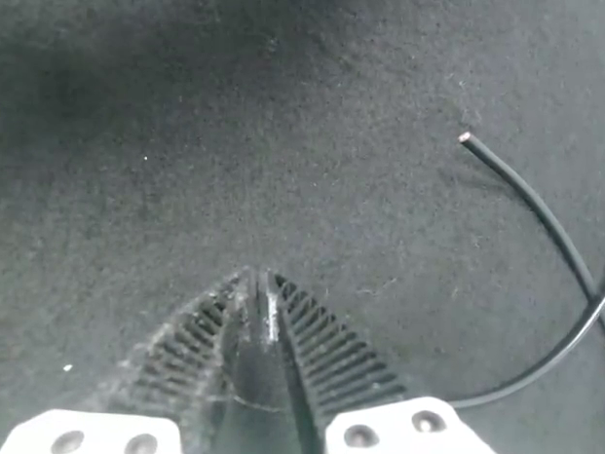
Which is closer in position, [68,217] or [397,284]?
[68,217]

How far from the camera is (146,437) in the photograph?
7.3cm

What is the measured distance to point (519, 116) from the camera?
205mm

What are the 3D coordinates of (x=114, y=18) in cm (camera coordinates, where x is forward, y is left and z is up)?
(14.8, 6.3, 7.0)

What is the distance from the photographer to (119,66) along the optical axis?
0.482 ft

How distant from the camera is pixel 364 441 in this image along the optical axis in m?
0.078

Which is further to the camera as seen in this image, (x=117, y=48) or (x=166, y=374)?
(x=117, y=48)

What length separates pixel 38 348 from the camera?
13.0 cm

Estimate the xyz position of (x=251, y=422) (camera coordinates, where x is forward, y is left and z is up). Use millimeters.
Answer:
(142, 16, -62)

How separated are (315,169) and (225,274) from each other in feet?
0.170

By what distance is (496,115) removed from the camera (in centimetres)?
20.0

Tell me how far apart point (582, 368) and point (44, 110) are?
23.8cm

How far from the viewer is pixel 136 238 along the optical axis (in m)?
0.143

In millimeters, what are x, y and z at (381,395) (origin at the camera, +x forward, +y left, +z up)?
(89, -16, -33)

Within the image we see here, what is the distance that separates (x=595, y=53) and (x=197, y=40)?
0.667 feet

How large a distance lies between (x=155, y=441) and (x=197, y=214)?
0.088 meters

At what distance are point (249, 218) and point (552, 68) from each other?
169 mm

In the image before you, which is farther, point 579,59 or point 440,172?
point 579,59

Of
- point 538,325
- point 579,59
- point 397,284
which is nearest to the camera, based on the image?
point 397,284

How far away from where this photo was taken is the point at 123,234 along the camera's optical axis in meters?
0.142

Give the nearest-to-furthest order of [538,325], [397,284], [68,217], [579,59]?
[68,217], [397,284], [538,325], [579,59]

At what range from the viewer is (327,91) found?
17.2 cm

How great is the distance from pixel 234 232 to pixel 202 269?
0.055ft
